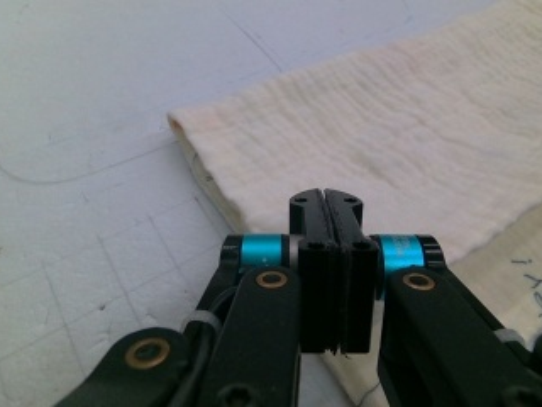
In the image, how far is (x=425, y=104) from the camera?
0.203 meters

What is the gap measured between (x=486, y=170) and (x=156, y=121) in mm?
164

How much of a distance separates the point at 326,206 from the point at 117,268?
3.17 inches

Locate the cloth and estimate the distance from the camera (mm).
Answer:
[454,128], 195 mm

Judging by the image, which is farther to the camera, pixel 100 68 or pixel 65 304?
pixel 100 68

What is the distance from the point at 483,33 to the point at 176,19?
0.690 ft

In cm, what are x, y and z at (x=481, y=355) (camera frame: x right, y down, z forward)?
(3.1, 2.2, 5.2)

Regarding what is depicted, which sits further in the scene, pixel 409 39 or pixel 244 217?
pixel 409 39

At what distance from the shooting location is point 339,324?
83 millimetres

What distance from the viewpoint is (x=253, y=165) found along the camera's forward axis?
0.164 metres

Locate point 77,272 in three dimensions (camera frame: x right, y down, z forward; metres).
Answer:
(-0.068, 0.024, 0.132)

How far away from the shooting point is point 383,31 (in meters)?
0.248

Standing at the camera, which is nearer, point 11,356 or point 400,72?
point 11,356

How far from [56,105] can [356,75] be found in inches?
6.09

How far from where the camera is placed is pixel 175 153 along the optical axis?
167 mm

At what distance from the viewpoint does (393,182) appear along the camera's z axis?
16.8cm

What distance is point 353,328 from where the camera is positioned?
81 mm

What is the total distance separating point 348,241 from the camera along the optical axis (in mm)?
81
